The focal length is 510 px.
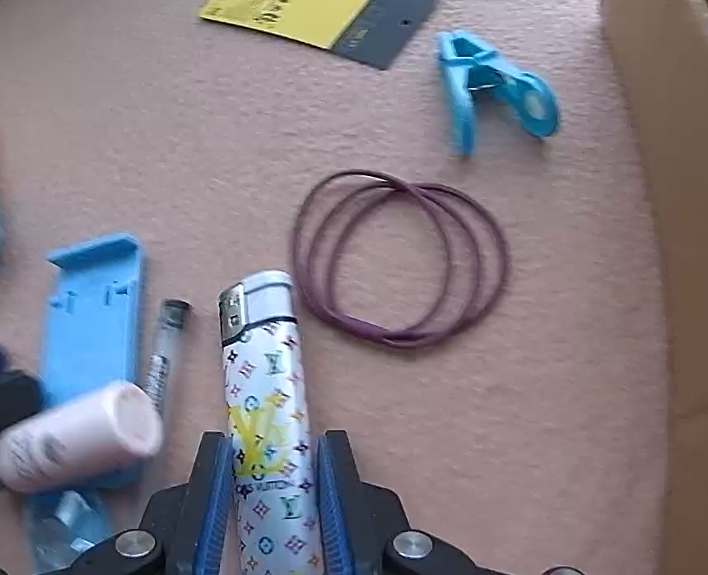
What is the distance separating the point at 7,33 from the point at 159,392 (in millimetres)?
254

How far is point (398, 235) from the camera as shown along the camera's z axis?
0.462 feet

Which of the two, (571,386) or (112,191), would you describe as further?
(112,191)

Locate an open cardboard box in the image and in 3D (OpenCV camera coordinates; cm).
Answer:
(682, 173), at (8.4, -2.9, 10.6)

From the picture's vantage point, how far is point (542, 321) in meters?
0.13

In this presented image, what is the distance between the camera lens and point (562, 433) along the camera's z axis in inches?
4.58

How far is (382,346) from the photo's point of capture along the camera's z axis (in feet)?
0.43

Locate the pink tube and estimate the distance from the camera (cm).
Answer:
(81, 437), 10.9 cm

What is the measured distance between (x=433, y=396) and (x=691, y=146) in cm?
9.1

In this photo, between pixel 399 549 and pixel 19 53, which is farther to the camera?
pixel 19 53

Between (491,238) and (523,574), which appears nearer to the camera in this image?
(523,574)

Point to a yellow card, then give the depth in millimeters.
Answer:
[312, 5], 178 millimeters

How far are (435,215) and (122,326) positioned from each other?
96 millimetres

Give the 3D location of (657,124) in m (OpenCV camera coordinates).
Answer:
(0.088, -0.046, 0.121)

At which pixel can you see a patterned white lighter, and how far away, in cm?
(267, 428), 11.0 cm

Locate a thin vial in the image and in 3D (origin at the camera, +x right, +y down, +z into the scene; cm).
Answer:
[165,359], at (-5.3, 2.0, 13.6)

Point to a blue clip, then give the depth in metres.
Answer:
(536, 105), 0.136 metres

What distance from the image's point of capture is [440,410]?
4.84 inches

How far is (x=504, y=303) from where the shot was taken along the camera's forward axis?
13.0cm

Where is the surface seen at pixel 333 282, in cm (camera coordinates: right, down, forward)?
(-0.5, -0.1, 13.8)

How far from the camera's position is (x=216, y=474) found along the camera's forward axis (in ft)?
0.30

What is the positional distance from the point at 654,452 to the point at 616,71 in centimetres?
12.4

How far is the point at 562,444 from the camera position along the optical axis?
0.12m
